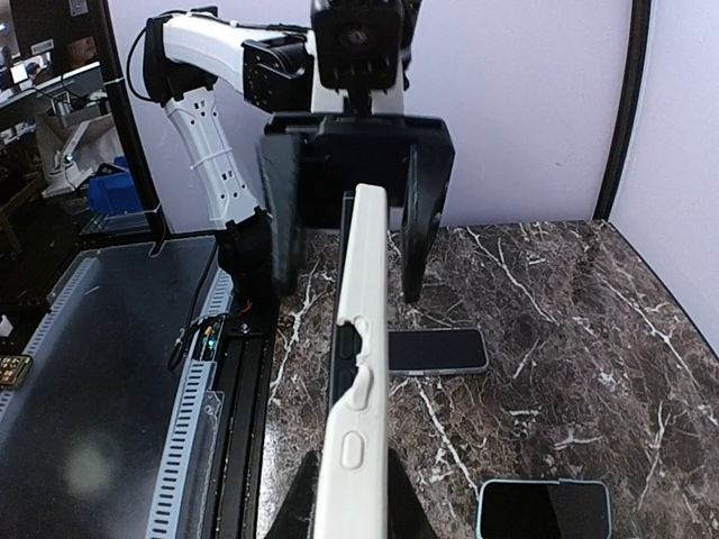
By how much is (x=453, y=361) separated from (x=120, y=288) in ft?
1.993

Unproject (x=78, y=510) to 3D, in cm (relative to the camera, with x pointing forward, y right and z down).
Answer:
(32.3, -32.9, 29.1)

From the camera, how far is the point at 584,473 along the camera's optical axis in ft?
1.117

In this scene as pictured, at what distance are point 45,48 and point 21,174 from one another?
10.813 ft

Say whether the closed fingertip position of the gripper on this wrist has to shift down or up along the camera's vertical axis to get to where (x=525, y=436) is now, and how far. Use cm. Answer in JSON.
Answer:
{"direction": "down", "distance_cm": 14.3}

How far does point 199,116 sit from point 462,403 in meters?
0.494

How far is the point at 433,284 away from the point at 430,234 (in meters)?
0.457

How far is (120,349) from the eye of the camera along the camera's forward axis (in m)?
0.533

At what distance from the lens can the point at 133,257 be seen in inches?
28.83

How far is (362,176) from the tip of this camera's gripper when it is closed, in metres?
0.153

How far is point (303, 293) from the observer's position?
616mm

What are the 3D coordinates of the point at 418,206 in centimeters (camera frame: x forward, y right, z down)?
(17.2, 3.2, -2.9)

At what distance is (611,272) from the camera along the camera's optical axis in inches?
23.63

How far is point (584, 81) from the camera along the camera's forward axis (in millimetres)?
608

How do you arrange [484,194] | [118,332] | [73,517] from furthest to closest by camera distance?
[484,194]
[118,332]
[73,517]

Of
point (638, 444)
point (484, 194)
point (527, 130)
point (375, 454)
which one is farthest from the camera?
point (484, 194)

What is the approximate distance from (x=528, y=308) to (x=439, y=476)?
0.309 m

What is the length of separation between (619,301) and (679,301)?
0.527ft

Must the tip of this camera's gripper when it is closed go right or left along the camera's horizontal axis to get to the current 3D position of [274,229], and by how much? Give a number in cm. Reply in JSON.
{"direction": "left", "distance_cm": 3.3}

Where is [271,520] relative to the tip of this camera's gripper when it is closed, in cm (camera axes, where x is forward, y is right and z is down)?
(24.5, -8.1, 20.9)

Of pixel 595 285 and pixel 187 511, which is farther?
pixel 595 285

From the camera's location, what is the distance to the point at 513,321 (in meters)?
0.536

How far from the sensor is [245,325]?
1.817 ft

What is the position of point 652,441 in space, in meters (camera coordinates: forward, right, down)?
(0.347, 0.382, 0.216)

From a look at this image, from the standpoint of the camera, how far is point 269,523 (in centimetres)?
33.6

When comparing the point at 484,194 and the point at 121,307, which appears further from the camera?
the point at 484,194
